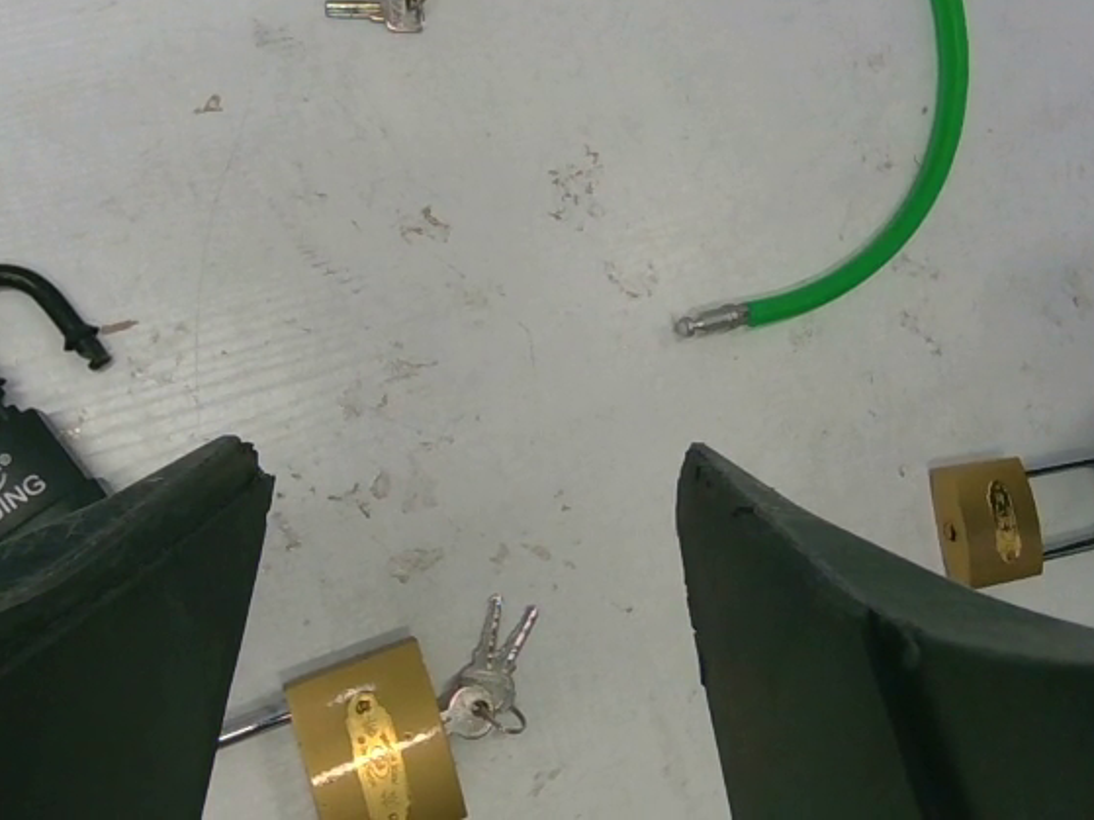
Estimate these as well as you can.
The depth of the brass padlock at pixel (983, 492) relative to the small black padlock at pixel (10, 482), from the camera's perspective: farther.
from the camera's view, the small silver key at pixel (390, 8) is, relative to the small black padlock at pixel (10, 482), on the right.
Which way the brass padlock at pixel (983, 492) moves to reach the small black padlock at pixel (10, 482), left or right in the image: left.
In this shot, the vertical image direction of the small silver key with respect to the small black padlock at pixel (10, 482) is up.
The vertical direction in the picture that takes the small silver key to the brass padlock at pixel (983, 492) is down.
